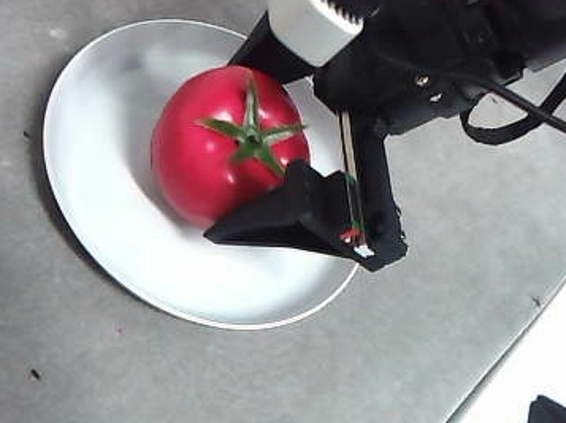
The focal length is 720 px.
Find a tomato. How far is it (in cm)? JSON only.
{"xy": [229, 133], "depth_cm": 33.6}
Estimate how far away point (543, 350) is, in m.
0.461
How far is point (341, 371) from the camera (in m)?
0.388
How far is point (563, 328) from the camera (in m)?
0.478
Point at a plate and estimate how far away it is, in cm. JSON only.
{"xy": [113, 91], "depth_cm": 39.2}
